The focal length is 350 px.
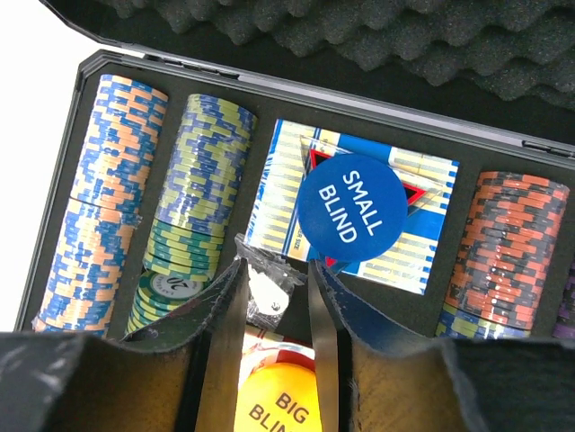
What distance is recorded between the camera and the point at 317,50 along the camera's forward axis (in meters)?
0.169

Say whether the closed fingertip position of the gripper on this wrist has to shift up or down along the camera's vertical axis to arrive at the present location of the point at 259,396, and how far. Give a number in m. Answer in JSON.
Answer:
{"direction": "down", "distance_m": 0.061}

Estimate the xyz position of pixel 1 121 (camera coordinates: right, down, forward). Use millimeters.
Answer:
(-214, -73, 260)

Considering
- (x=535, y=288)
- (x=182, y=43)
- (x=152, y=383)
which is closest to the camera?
(x=152, y=383)

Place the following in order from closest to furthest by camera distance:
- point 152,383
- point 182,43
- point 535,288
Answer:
point 152,383 < point 535,288 < point 182,43

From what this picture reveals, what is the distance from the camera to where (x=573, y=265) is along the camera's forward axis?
0.165 meters

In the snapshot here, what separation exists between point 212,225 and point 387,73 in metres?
0.112

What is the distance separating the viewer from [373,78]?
0.168 metres

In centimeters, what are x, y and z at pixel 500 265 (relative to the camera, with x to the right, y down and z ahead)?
(9.5, 2.0, 15.5)

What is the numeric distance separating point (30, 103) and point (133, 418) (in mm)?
296

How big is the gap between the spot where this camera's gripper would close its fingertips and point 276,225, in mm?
30

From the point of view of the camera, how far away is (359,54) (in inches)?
6.34

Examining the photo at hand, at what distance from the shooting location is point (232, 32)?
17.1 cm

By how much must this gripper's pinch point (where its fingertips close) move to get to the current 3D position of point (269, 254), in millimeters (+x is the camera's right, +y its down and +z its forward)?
(-5, -3, 27)

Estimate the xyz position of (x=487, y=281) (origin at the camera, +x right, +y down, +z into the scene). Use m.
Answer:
(0.089, 0.028, 0.156)

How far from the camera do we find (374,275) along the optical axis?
0.551 ft

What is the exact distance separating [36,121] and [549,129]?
1.057ft

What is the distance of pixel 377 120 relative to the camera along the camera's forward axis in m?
0.175

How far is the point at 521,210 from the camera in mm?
153

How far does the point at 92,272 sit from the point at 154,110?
0.298 feet

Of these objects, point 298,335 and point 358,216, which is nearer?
point 358,216

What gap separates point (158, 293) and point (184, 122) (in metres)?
0.088

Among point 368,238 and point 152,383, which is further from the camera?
point 368,238

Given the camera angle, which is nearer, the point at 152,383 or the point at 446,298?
the point at 152,383

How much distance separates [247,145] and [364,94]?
0.063 metres

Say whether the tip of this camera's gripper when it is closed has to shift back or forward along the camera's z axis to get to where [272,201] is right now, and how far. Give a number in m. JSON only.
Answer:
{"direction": "forward", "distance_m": 0.025}

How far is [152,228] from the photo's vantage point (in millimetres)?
181
